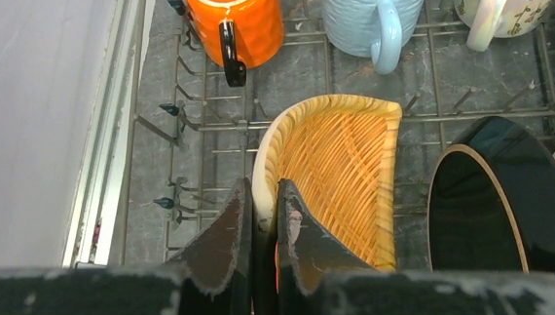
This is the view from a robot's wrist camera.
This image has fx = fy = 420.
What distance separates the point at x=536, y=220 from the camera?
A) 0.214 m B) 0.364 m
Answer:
A) 0.214 m
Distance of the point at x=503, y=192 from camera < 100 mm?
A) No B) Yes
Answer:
A) No
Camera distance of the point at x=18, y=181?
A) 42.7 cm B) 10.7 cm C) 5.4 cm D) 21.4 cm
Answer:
A) 42.7 cm
